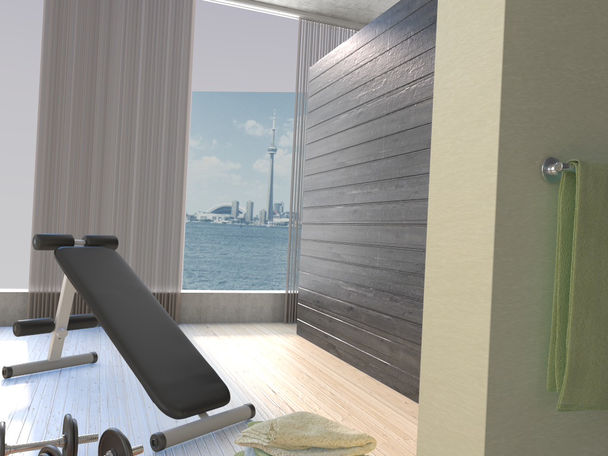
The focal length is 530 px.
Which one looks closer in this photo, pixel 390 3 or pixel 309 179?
pixel 309 179

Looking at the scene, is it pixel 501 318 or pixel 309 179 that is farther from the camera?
pixel 309 179

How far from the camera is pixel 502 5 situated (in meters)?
0.90

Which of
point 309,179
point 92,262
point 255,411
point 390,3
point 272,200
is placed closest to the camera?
point 255,411

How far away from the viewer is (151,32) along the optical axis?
426 cm

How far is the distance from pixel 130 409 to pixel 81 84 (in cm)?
275

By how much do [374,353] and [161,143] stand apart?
2.47 m

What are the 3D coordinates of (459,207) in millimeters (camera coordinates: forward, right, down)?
(984, 291, -38)

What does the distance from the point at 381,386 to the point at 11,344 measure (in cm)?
237

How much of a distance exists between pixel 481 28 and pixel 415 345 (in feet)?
6.42

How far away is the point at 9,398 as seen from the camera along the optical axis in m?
2.39

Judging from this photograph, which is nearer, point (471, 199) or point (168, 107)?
point (471, 199)

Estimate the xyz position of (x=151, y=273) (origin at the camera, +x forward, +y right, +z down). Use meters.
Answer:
(4.25, -1.23, 0.37)

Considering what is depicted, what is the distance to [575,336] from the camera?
0.88 m

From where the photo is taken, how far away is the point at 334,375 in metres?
3.04

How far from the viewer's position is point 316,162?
13.1 ft

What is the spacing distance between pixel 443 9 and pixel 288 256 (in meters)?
3.69

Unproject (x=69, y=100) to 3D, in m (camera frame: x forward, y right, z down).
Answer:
(4.04, -1.80, -0.98)

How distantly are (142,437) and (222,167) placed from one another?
33.3m

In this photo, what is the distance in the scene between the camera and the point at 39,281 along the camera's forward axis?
13.0 ft

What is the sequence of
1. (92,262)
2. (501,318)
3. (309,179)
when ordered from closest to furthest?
(501,318), (92,262), (309,179)

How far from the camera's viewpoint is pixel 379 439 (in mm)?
2118

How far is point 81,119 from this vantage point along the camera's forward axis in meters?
4.05
